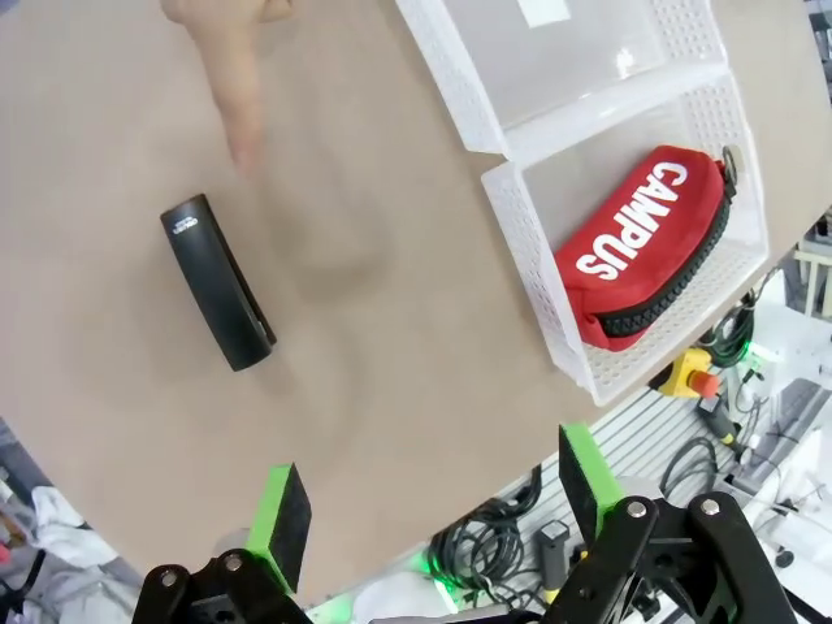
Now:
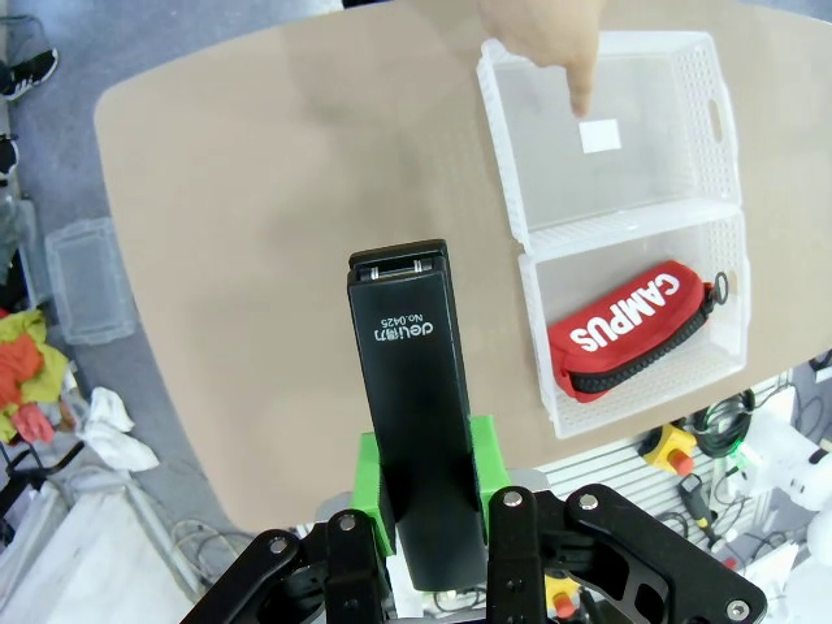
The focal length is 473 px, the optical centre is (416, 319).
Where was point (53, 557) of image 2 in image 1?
out of view
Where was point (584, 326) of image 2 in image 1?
[590, 251]
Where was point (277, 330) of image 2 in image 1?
[173, 376]
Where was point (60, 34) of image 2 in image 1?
out of view
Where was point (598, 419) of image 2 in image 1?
[637, 365]
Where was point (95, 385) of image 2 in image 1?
[32, 486]
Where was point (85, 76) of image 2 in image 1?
out of view
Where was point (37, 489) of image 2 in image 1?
[19, 612]
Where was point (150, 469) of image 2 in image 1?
[117, 558]
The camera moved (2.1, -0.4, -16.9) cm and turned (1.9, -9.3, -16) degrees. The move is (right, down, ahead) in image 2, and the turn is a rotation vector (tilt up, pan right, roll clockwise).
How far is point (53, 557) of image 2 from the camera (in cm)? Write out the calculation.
Match in image 1: out of view, so can't triangulate
Depth by eye ≈ 110.0 cm
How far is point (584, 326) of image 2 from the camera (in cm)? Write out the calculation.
Match in image 1: (590, 251)
Lens distortion: too large to triangulate
Depth by eye ≈ 51.9 cm
